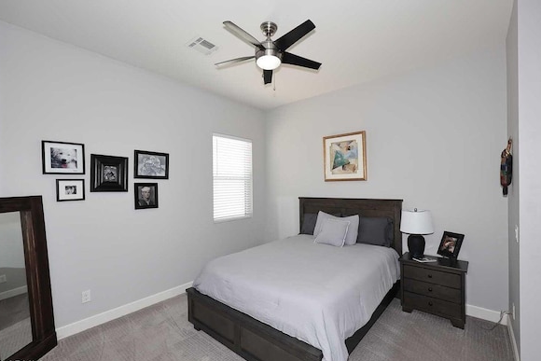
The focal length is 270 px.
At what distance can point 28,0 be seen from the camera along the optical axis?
206 cm

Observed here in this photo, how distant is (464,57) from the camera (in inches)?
115

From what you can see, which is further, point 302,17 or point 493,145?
point 493,145

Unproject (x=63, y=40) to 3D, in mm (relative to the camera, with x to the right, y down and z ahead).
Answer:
(-1994, -1349, 2617)

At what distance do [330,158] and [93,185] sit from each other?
10.0 feet

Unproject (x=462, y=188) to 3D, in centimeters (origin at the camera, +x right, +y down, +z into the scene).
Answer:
(214, 10, 293)

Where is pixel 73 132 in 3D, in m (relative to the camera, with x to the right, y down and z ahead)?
(-1.98, -0.48, 2.70)

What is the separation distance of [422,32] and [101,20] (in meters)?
2.87

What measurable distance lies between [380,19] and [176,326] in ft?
11.5

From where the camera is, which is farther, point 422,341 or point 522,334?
point 422,341

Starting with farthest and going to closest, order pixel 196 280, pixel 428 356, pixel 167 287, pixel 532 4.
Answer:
pixel 167 287 > pixel 196 280 > pixel 428 356 > pixel 532 4

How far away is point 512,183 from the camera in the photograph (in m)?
2.26

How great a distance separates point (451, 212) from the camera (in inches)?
118

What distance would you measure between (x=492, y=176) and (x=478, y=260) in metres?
0.92

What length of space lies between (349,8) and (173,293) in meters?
3.72

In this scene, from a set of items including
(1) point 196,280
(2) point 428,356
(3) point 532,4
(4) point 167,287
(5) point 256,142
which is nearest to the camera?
(3) point 532,4

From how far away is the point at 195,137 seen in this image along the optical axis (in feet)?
12.5

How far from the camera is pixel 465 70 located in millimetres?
2912

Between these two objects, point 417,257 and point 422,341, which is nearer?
point 422,341

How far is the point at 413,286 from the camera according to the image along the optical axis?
9.31ft

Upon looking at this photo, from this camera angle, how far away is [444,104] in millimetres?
3060

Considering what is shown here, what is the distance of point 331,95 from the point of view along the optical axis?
13.3ft

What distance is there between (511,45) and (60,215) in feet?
14.3
